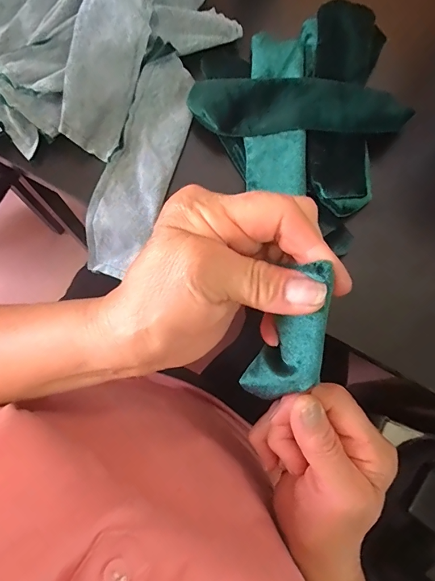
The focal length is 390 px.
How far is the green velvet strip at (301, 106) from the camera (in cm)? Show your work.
Endpoints: (191, 112), (412, 109)
True size ~ 16.6 cm
Apparent size = sqrt((412 - 191)**2 + (112 - 109)**2) = 221 px
Depth = focal length * true size / apparent size = 390 * 16.6 / 221 = 29.3 cm
